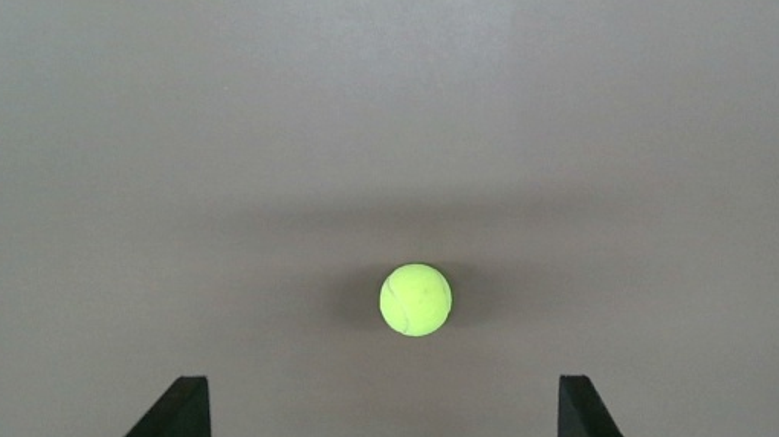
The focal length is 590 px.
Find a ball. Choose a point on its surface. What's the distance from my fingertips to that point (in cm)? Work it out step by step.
Where the fingertips would meet: at (386, 387), depth ≈ 16.4 cm
Ball: at (416, 295), depth ≈ 50.8 cm
Forward = object depth − fingertip depth = 50.8 − 16.4 = 34.4 cm
Right of the fingertips ≈ 0.4 cm
Down from the fingertips ≈ 5.0 cm
Straight-line distance = √(forward² + right² + down²) = √(34.4² + 0.4² + 5.0²) = 34.8 cm
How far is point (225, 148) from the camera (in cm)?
53.5
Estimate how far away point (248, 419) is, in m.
0.58
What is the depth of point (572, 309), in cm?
55.9
